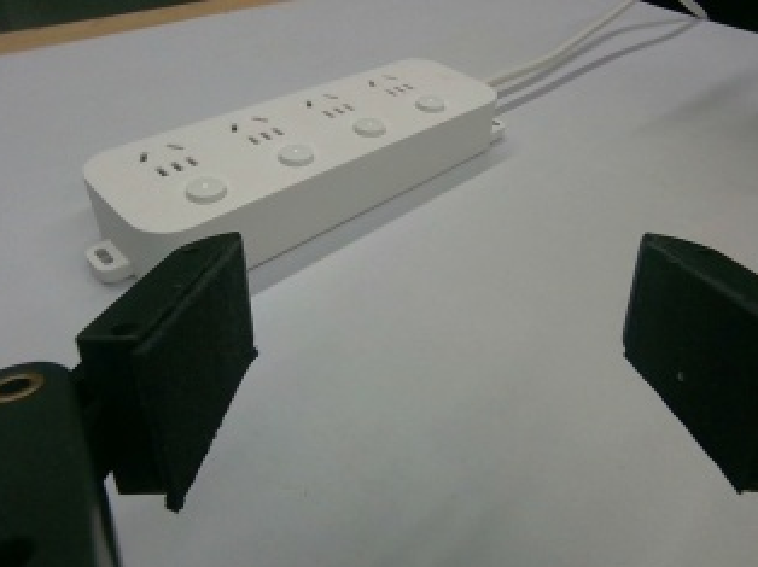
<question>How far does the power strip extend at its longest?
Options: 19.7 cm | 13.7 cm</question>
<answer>19.7 cm</answer>
